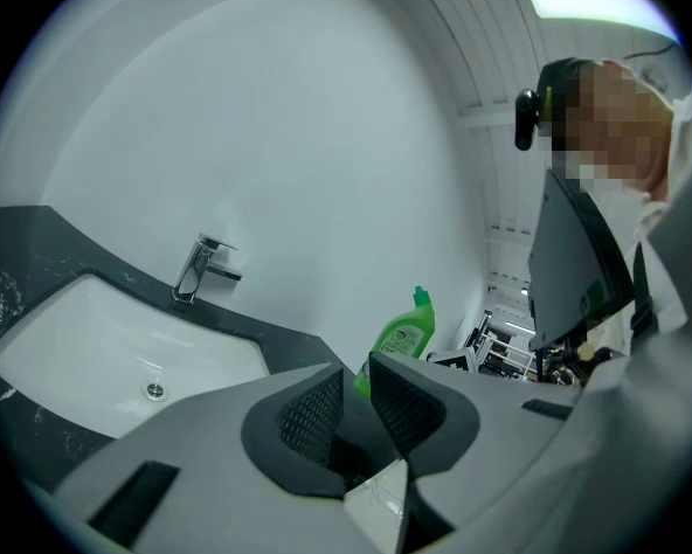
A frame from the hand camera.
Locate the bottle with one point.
(x=401, y=333)

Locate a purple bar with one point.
not in view

